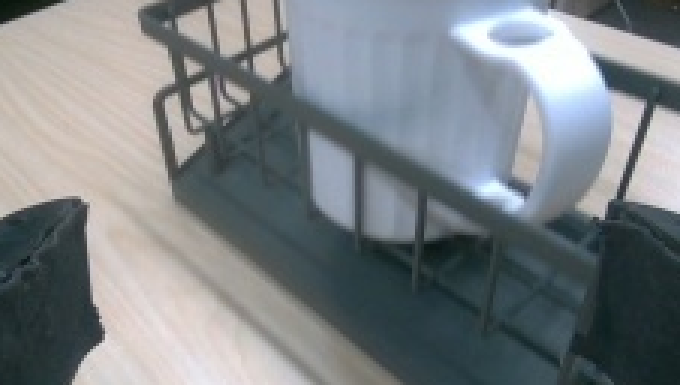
the depth at the surface at x=142, y=157 (centimetres)? A rough figure will do. 36 centimetres from the camera.
Depth estimate for the surface at x=182, y=190, please. Answer in centimetres. A rough figure will do. 32 centimetres.
Which of the surface at x=669, y=359 and the surface at x=428, y=245 is the camera farther from? The surface at x=428, y=245 lies farther out.
I want to know how far the surface at x=73, y=70 is from the camera. Answer in centimetres. A rough figure will do. Around 44 centimetres.
What's the camera's distance to the surface at x=624, y=338 (centimetres)? A rough figure will do. It's 10 centimetres away.
I need the actual distance from the surface at x=428, y=245 to the surface at x=182, y=190, not the on-screen one. Answer in centimetres. A rough figure will do. The distance is about 13 centimetres.
Length of the straight line joining the surface at x=669, y=359 and the surface at x=73, y=70 (centimetres)? A rough figure will do. Looks like 44 centimetres.
